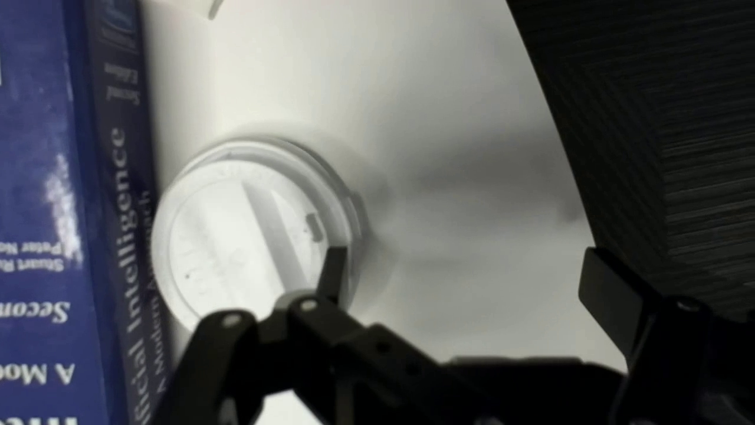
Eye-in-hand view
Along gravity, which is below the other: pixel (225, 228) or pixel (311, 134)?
pixel (311, 134)

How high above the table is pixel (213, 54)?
around 0mm

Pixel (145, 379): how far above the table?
around 28mm

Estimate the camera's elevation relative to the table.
around 190mm

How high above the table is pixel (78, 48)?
around 40mm

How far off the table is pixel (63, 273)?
around 44mm

